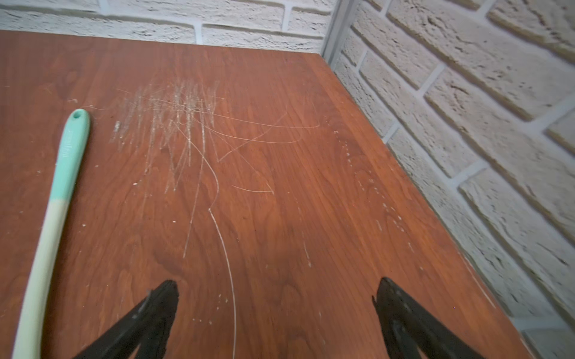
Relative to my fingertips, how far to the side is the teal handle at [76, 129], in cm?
left: 19.4 cm

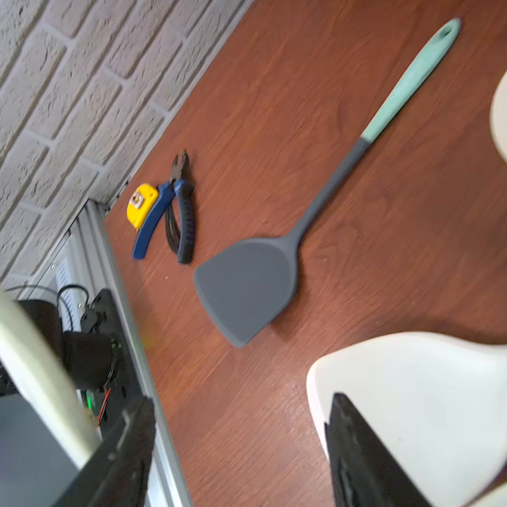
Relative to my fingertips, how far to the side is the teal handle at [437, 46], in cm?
right: 15.9 cm

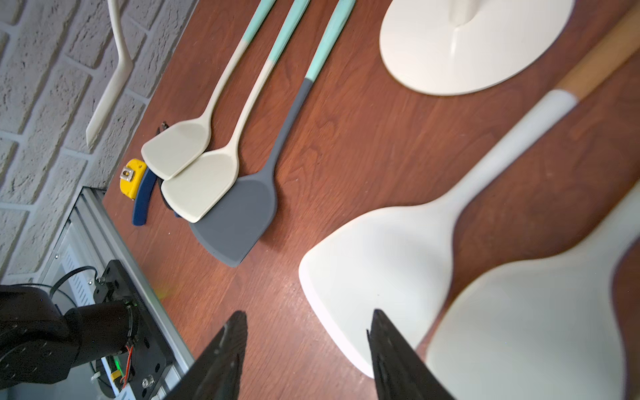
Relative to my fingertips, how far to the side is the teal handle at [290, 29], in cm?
left: 2.6 cm

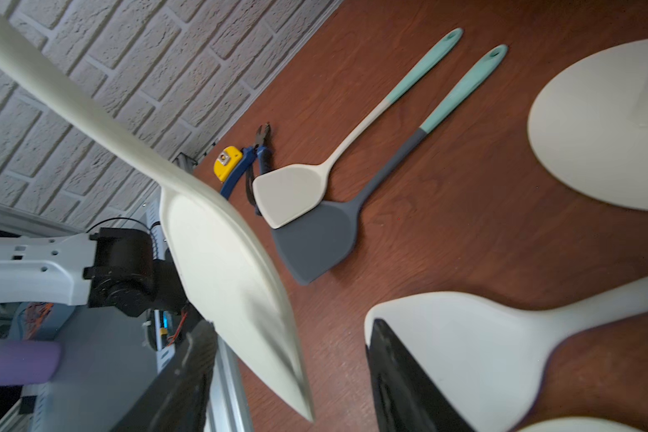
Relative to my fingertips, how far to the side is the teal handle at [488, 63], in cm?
right: 20.0 cm

